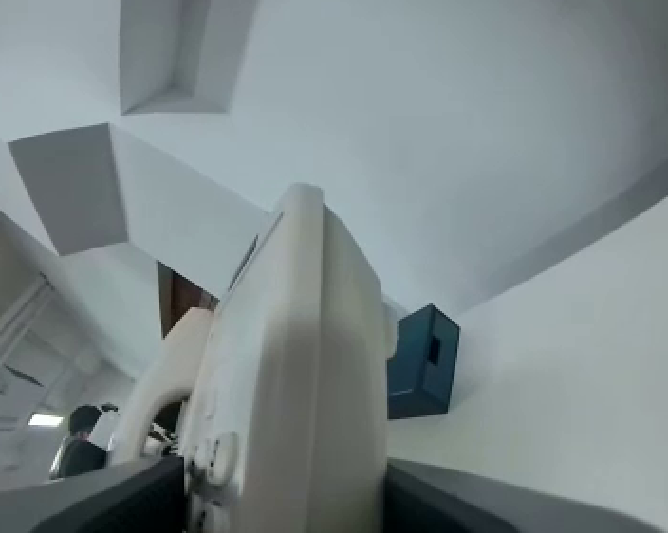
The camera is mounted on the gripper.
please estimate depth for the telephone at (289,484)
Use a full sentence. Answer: The camera sees the telephone at (289,484) at a depth of 0.049 meters.
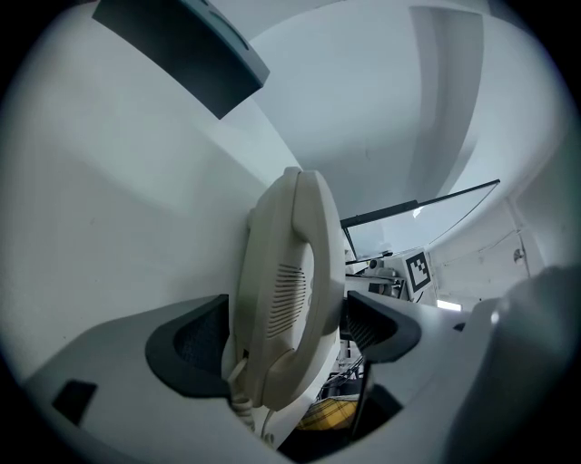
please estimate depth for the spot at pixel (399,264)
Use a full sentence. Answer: The camera sees the spot at pixel (399,264) at a depth of 0.170 meters.
